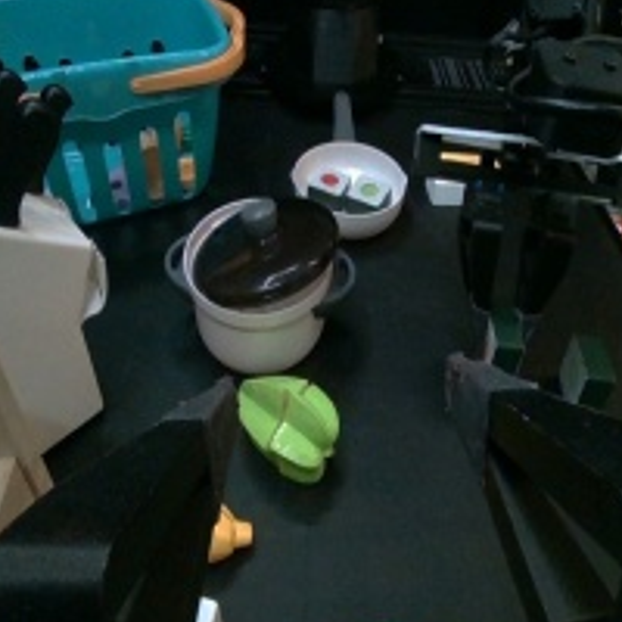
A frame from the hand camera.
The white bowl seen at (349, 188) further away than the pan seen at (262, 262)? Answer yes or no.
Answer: yes
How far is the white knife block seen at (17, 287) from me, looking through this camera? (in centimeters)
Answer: It's roughly 30.0 cm from the lens.
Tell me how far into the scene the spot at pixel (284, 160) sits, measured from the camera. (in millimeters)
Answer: Roughly 609 mm.
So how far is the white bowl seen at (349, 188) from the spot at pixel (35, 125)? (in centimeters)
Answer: Roughly 34.1 cm.
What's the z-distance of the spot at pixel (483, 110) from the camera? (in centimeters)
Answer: I'd estimate 69.5 cm.
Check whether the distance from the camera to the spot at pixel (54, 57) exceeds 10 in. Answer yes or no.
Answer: yes
